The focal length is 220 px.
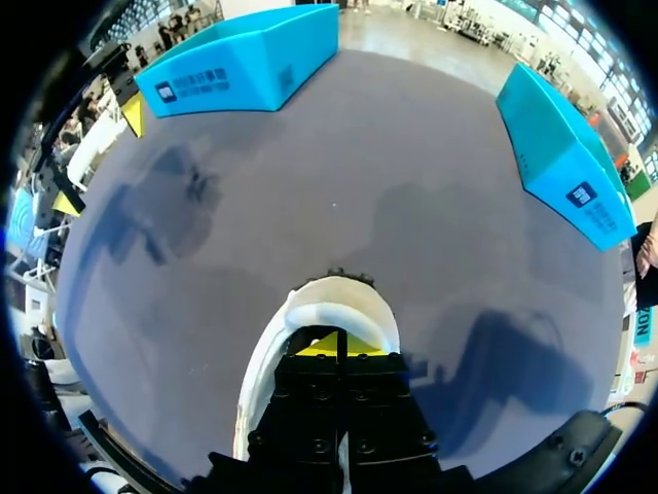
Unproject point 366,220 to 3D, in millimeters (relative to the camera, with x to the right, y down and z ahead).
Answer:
(23, -33, 219)

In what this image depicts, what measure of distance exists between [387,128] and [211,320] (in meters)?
0.321

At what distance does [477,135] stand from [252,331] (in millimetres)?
426

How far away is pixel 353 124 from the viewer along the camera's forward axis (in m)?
0.262

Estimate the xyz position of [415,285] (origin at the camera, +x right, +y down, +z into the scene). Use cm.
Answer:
(7.0, 3.2, 20.1)

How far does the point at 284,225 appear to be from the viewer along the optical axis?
21.4 cm

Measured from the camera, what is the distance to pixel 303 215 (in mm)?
218

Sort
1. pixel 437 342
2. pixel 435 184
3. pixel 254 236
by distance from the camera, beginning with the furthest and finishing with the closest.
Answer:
1. pixel 435 184
2. pixel 254 236
3. pixel 437 342

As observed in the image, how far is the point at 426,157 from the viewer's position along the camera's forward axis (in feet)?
0.817

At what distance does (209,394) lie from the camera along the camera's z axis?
0.516 feet

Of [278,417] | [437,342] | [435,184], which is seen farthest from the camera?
[435,184]

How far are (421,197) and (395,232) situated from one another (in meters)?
0.057

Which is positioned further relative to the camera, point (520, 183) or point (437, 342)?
point (520, 183)

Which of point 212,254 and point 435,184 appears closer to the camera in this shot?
point 212,254

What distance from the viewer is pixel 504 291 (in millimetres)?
201

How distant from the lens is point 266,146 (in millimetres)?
246

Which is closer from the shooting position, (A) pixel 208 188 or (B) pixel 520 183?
(A) pixel 208 188

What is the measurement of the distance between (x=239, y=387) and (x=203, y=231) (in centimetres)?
17.3

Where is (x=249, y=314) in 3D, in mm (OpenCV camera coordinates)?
(-90, 58, 187)

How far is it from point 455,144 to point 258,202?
0.933ft

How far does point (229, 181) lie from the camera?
0.753ft

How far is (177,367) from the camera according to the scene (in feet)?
0.530

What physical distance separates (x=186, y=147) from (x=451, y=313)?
1.426ft
